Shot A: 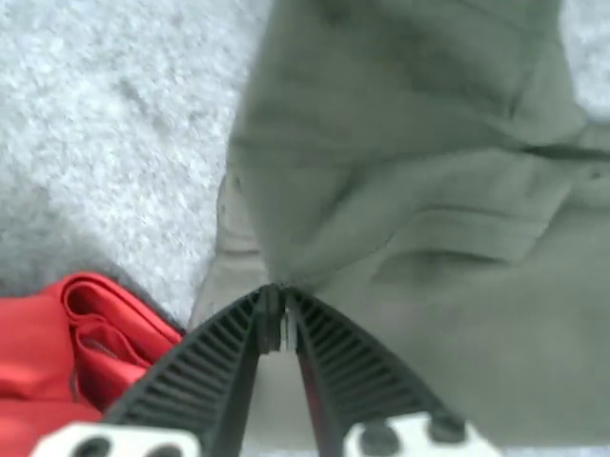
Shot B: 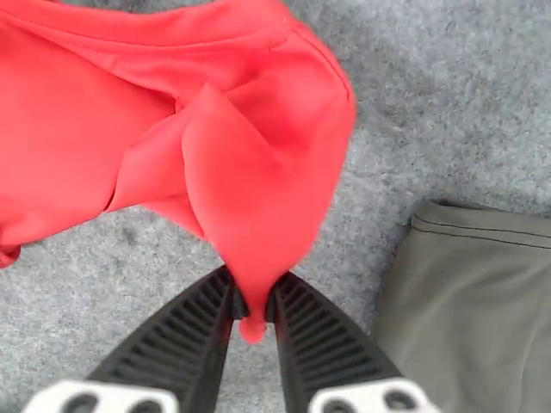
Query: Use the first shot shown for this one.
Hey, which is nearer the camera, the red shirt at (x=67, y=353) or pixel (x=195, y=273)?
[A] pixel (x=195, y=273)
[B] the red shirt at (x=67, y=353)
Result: B
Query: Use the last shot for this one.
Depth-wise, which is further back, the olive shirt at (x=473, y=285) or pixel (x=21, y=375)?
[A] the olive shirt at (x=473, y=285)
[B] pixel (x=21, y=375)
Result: B
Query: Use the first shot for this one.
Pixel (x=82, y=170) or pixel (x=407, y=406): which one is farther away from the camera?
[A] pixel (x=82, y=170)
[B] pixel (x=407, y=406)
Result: A
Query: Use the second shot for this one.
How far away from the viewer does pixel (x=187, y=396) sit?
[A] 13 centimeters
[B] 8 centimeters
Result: B
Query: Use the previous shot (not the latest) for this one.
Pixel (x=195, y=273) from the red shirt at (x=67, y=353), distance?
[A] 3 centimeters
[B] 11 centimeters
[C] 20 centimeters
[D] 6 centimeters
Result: D
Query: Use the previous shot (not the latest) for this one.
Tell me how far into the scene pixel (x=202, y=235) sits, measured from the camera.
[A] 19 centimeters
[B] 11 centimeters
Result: A
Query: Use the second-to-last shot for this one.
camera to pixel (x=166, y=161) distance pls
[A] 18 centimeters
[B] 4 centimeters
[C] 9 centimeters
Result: A
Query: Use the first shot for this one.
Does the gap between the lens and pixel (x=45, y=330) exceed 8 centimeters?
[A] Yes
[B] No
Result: A
